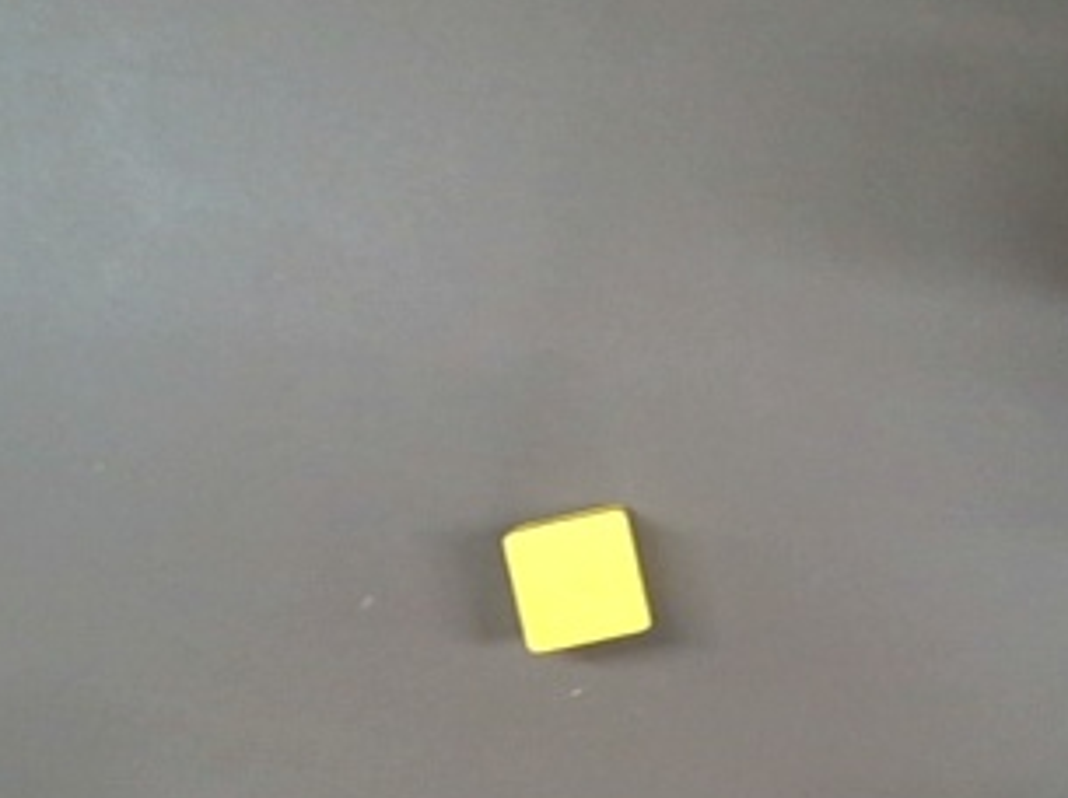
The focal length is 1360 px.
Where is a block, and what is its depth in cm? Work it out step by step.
Position in the image: (576, 572)
Edges: (562, 514), (590, 641)
Apparent size = √((590 - 562)² + (641 - 514)²) = 130 px
True size ≈ 5.2 cm
Depth = focal length × true size / apparent size = 1360 × 5.2 / 130 = 54.4 cm
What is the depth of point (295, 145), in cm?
57.7
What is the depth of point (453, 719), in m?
0.596
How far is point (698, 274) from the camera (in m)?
0.576
